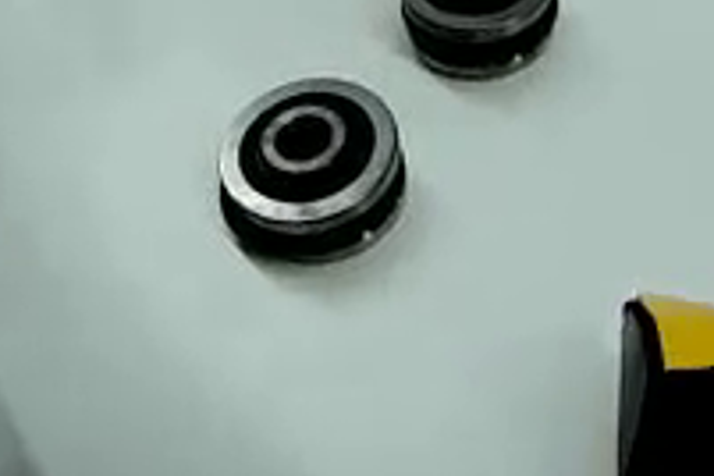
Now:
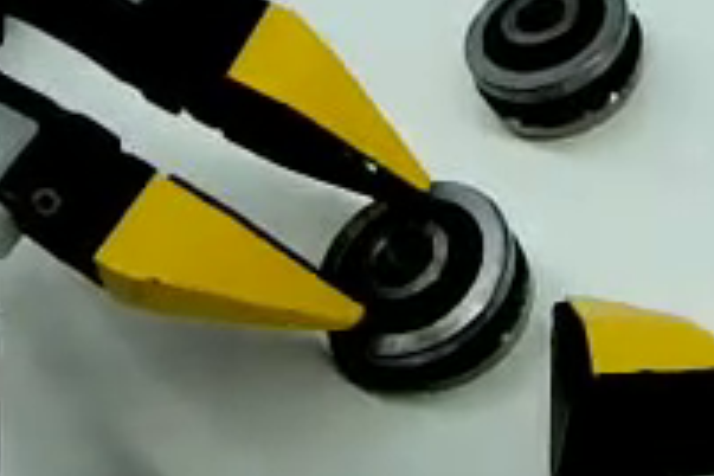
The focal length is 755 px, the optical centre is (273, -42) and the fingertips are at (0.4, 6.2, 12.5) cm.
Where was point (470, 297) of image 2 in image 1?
[351, 189]
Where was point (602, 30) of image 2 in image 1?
out of view
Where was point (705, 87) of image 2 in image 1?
[601, 73]
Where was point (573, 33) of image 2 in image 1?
out of view
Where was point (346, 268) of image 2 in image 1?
[247, 136]
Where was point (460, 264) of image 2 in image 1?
[349, 158]
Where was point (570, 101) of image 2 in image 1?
[479, 49]
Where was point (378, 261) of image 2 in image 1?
[278, 134]
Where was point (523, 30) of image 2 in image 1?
out of view
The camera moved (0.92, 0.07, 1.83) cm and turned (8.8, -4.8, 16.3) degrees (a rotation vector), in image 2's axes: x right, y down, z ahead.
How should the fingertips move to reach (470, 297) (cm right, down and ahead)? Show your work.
Match in image 1: (351, 189)
Lens distortion: too large to triangulate
Estimated depth ≈ 12.4 cm
Right of the camera ≈ 3.6 cm
Down from the camera ≈ 6.2 cm
Offset = (right, down, depth) - fingertips = (3.6, 6.2, 12.4) - (0.4, 6.2, 12.5) = (3.2, 0.0, -0.1) cm
Is that point where the fingertips would close? maybe
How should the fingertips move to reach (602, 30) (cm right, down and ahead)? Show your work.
Match in image 1: out of view, so can't triangulate
Estimated depth ≈ 15.9 cm
Right of the camera ≈ 7.4 cm
Down from the camera ≈ 1.6 cm
Offset = (right, down, depth) - fingertips = (7.4, 1.6, 15.9) - (0.4, 6.2, 12.5) = (7.0, -4.6, 3.4) cm
Is that point where the fingertips would close? no
